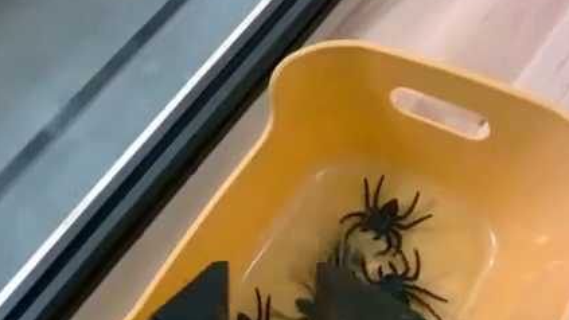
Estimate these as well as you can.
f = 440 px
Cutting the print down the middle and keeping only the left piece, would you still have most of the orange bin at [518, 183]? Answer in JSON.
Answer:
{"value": "no"}
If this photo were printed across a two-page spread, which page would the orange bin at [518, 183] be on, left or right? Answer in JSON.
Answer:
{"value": "right"}
